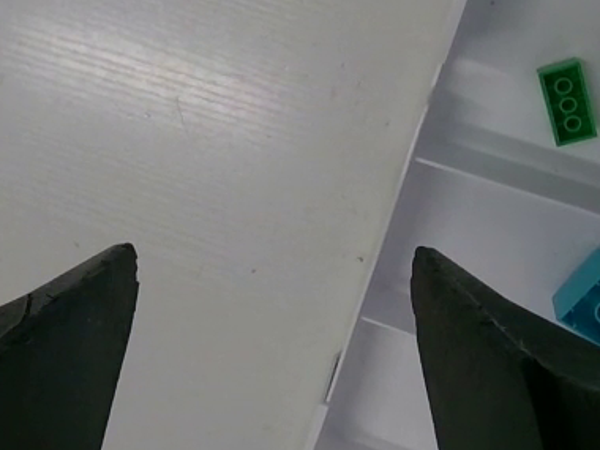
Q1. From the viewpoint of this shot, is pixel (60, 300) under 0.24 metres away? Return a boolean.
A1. True

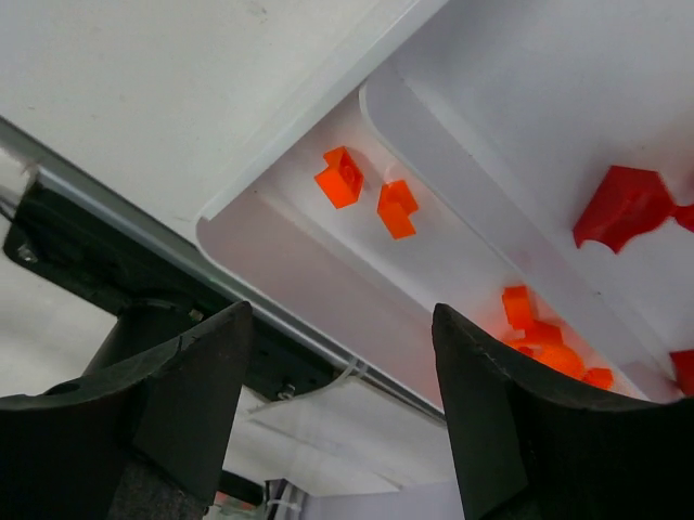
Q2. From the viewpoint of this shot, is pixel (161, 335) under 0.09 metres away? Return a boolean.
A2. False

